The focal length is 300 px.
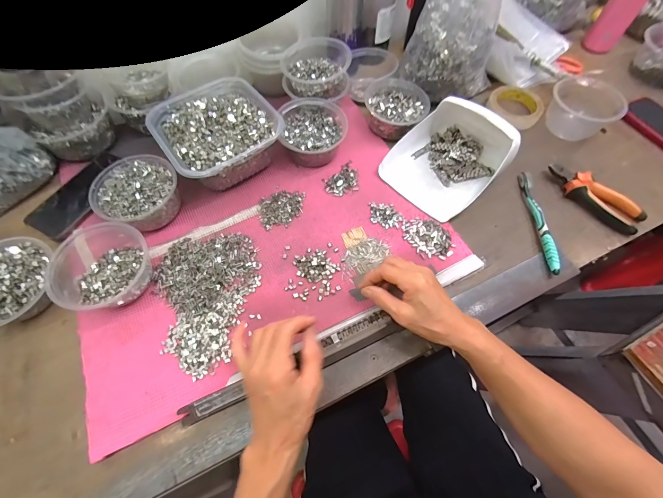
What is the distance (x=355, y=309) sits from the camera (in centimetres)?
41.0

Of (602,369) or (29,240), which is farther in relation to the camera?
(602,369)

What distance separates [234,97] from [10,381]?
0.497 meters

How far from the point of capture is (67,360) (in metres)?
0.377

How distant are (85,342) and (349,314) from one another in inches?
13.33

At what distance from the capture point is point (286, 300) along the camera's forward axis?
0.410 meters

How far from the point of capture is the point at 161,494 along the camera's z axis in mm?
325

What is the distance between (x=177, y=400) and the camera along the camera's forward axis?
0.354 metres

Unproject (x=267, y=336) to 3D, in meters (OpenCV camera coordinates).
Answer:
(-0.066, 0.090, 0.313)

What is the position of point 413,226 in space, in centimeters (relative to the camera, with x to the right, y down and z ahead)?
(12.3, -3.4, 45.9)

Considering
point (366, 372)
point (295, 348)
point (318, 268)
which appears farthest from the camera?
point (318, 268)

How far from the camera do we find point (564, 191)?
50.1 centimetres

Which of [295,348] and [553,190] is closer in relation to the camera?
[295,348]

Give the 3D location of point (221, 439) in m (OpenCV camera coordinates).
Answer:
(-0.125, 0.217, 0.347)

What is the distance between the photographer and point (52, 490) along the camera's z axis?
1.062 feet

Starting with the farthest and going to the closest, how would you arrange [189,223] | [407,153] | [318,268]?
[407,153] > [189,223] > [318,268]

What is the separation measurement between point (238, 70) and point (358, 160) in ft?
0.906

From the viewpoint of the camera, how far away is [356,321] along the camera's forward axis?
0.386 metres

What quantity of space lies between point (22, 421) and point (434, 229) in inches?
22.42

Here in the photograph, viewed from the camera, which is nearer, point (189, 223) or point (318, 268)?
point (318, 268)

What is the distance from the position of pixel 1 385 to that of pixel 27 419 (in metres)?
0.059

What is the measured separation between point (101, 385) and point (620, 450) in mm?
548

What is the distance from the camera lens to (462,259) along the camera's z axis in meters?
0.438
